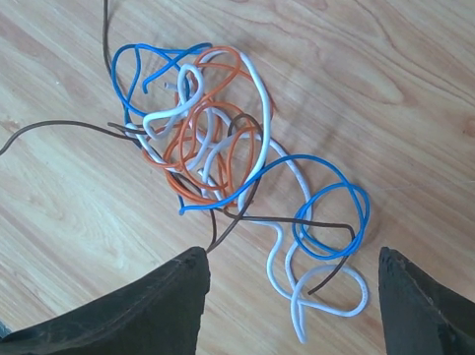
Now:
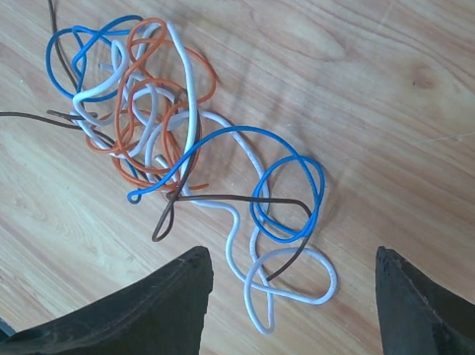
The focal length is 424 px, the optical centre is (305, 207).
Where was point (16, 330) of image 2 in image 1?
[9, 328]
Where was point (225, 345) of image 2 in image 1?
[243, 350]
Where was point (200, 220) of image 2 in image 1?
[237, 233]
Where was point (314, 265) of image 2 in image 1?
[347, 281]
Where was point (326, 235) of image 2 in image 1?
[363, 255]
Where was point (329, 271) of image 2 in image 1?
[362, 288]
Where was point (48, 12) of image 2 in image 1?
[101, 22]
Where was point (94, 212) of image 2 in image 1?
[119, 216]
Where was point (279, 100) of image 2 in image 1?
[334, 132]
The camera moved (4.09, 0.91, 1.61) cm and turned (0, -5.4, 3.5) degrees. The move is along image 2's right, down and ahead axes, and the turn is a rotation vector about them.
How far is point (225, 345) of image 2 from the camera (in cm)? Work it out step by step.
Match in image 1: (243, 350)
Lens distortion: small
Without the rotation = (243, 350) rotated by (0, 5.4, -3.5) degrees = (292, 351)
Shift in x = 292 − 225 = 67 px
Pixels from centre = 292 − 305 = -13 px
Depth = (focal length × move right − pixels from centre × move ahead) / shift = (424 × 4.09 − (-13) × 1.61) / 67 = (1734.16 − (-20.93)) / 67 = 1755.09 / 67 = 26.2 cm
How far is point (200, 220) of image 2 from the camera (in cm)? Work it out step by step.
Match in image 1: (237, 233)
Lens distortion: small
Without the rotation = (237, 233) rotated by (0, 5.4, -3.5) degrees = (279, 236)
Shift in x = 279 − 200 = 79 px
Pixels from centre = 279 − 305 = -26 px
Depth = (focal length × move right − pixels from centre × move ahead) / shift = (424 × 4.09 − (-26) × 1.61) / 79 = (1734.16 − (-41.86)) / 79 = 1776.02 / 79 = 22.5 cm
